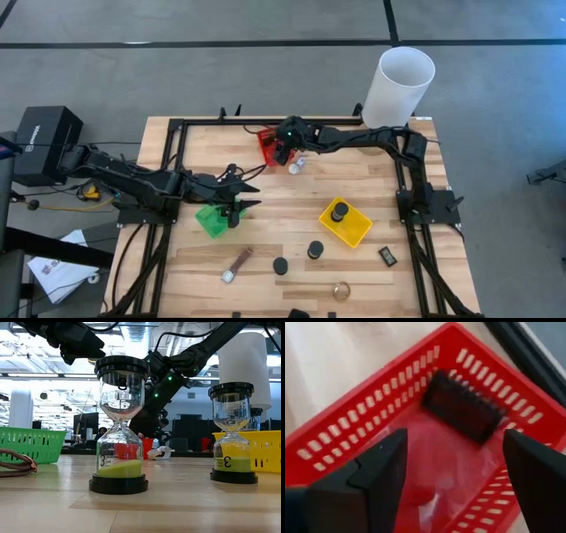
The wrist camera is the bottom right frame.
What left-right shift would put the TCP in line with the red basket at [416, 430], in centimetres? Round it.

2 cm left, roughly.

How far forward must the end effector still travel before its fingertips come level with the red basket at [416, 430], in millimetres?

81 mm.

